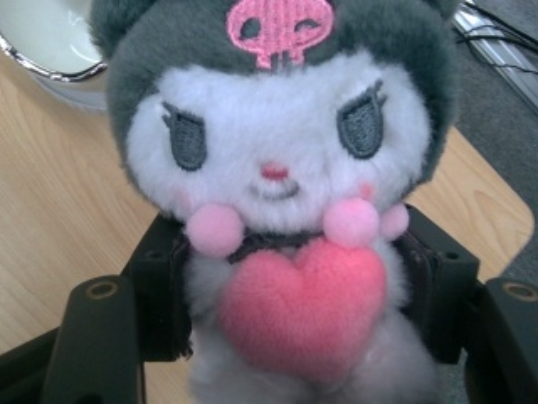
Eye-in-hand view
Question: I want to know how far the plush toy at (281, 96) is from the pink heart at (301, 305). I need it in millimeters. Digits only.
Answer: 37

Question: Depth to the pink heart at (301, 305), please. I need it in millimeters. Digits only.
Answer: 65

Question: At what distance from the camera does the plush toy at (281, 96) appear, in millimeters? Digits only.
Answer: 64

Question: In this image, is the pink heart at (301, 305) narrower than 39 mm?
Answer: yes

